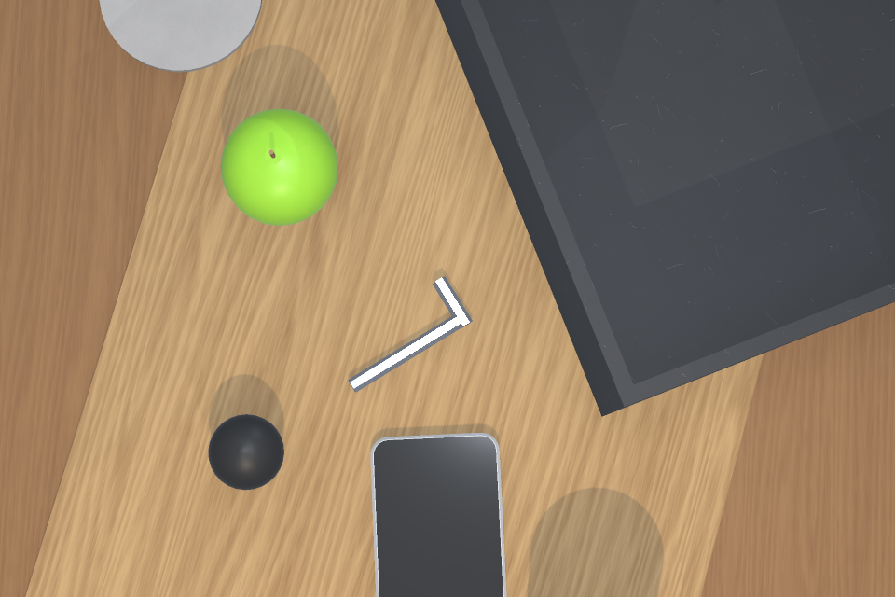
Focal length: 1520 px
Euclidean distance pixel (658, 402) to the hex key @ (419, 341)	5.7 inches.
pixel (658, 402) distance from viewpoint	34.8 inches.
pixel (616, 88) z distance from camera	35.6 inches.
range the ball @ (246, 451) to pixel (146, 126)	8.3 inches.
